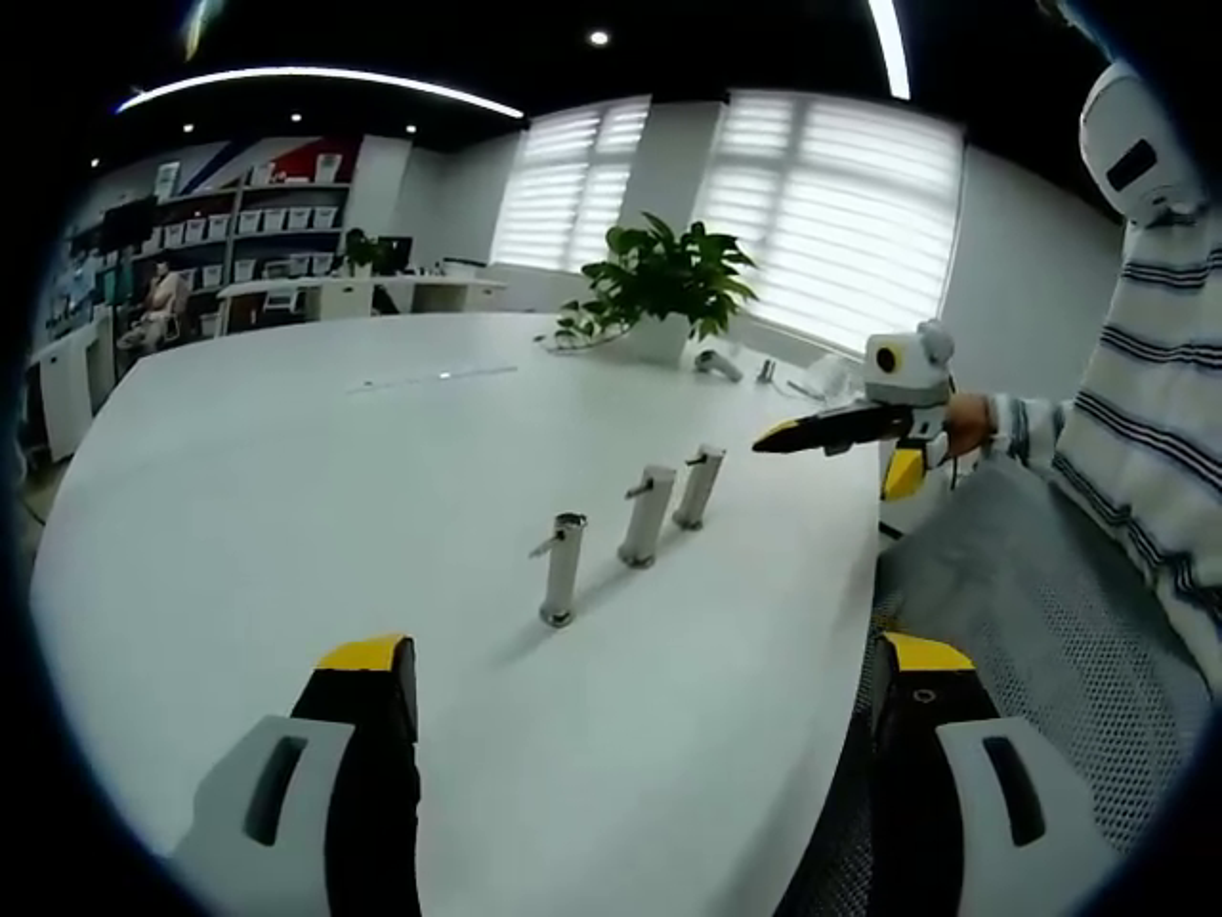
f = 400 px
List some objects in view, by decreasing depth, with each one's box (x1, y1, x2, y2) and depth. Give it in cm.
- white window blind: [493, 97, 649, 271], 295.8 cm
- white desk: [216, 275, 506, 336], 193.1 cm
- white window blind: [699, 94, 962, 353], 184.3 cm
- green potted plant: [556, 212, 756, 365], 82.3 cm

